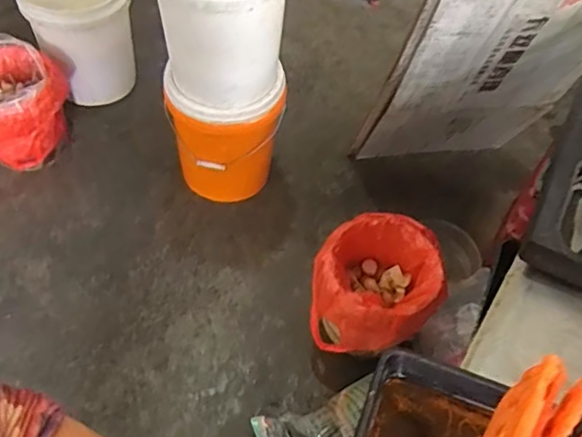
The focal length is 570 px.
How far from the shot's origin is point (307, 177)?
1808 mm

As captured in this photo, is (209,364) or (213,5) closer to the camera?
(213,5)

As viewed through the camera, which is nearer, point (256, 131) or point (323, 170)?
point (256, 131)

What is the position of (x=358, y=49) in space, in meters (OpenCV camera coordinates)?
(0.260, -0.651, 2.205)

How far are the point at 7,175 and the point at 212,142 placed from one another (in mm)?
637

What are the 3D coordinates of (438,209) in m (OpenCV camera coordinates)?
(0.436, -0.026, 1.680)

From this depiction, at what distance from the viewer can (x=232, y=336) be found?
4.767 ft

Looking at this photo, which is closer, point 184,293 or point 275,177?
point 184,293

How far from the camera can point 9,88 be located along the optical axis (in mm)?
1692

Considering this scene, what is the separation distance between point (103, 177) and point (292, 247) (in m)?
0.628

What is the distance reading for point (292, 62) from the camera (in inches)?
84.62

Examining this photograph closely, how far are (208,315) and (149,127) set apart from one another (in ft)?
2.478

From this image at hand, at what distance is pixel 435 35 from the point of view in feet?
4.074

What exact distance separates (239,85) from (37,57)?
0.667 m

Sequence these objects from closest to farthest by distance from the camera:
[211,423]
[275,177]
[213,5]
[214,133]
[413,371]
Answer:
[413,371], [213,5], [211,423], [214,133], [275,177]

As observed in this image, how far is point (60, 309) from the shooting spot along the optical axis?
146.2cm

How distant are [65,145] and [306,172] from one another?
0.750 meters

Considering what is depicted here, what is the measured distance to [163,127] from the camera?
6.371ft

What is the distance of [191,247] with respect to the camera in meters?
1.595

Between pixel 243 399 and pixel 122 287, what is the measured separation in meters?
0.439

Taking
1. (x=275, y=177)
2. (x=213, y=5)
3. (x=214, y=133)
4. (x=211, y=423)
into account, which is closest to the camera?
(x=213, y=5)

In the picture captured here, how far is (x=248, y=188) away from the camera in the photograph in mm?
1686

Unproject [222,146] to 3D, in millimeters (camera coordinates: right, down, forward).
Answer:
(-178, -189, 1496)
